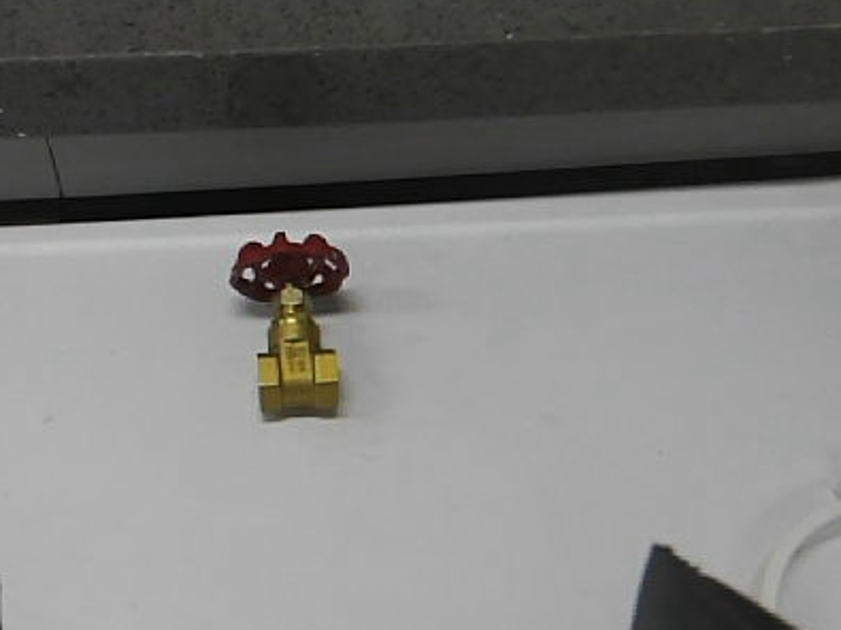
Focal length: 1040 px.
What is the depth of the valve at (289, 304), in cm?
43.4
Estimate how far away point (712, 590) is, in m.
0.103
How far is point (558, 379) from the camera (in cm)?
45.3
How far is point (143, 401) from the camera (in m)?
0.446
